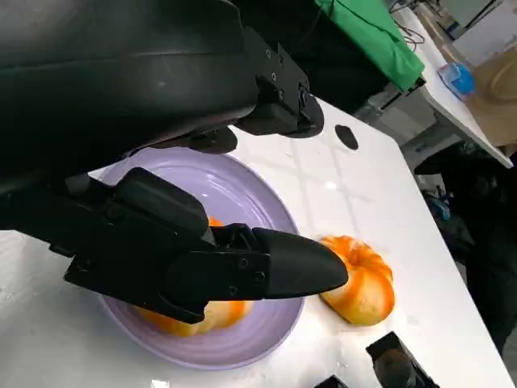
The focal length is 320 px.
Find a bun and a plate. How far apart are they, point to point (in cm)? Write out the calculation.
Bun: at (359, 276), depth ≈ 32.2 cm
Plate: at (243, 198), depth ≈ 32.6 cm
Offset in the image plane ≈ 14.2 cm
Depth offset = 32.6 - 32.2 = 0.4 cm
Distance = √(offset in the image plane² + depth offset²) = √(14.2² + 0.4²) = 14.2 cm
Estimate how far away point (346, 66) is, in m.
0.77
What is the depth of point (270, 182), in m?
0.39
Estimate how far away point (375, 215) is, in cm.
48.8
